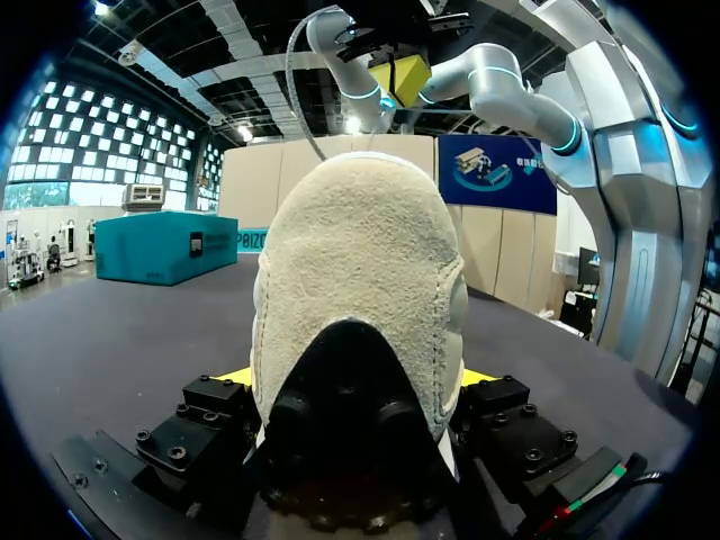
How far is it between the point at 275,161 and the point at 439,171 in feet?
5.561

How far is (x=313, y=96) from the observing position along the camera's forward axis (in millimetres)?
4565

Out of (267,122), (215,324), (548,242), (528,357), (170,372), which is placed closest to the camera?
(170,372)

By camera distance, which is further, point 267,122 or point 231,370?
point 267,122

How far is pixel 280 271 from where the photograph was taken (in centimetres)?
6.2

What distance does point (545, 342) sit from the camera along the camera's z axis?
0.690ft

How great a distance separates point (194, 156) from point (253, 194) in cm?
502.9

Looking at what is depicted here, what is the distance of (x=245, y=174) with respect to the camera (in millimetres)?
2296

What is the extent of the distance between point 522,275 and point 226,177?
3509 millimetres

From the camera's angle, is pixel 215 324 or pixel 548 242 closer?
pixel 215 324

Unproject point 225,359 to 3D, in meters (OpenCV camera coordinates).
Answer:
(-0.107, 0.068, 0.163)

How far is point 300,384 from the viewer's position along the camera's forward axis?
0.052m

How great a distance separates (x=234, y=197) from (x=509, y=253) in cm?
306.7

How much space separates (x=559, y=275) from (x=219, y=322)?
3203 millimetres

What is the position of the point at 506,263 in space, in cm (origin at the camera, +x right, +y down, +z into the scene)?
(157.2, -12.5, 216.1)

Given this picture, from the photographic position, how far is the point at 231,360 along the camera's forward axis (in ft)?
0.533

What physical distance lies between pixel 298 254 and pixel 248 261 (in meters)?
0.756

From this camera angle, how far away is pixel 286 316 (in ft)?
0.198

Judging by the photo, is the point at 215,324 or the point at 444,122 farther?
the point at 444,122

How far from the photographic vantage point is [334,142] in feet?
6.943

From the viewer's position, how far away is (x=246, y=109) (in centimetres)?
459.9

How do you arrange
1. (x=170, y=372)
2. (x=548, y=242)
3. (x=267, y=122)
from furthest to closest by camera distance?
1. (x=267, y=122)
2. (x=548, y=242)
3. (x=170, y=372)

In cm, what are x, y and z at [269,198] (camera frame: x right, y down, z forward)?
(-95.2, -83.0, 234.6)
